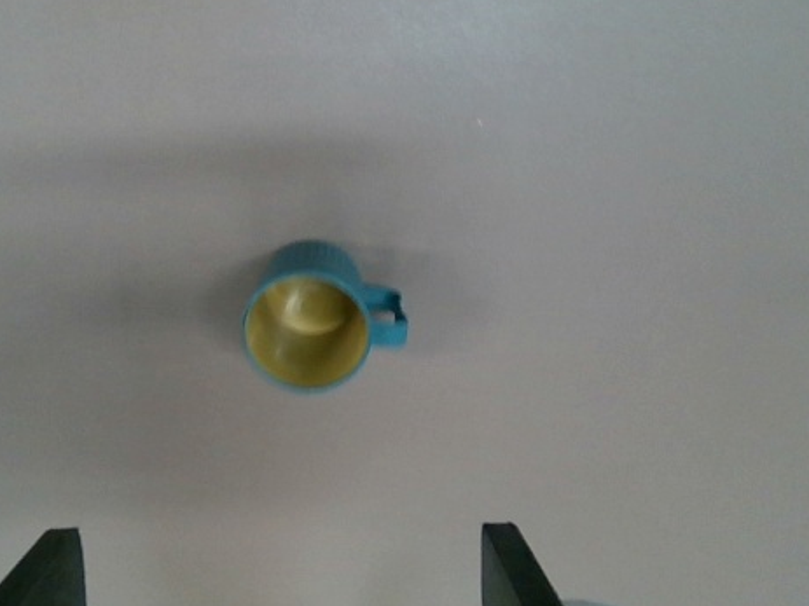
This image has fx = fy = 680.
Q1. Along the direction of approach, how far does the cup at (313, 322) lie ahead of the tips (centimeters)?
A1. 35.7

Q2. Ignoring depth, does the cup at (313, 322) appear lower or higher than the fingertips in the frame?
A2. higher

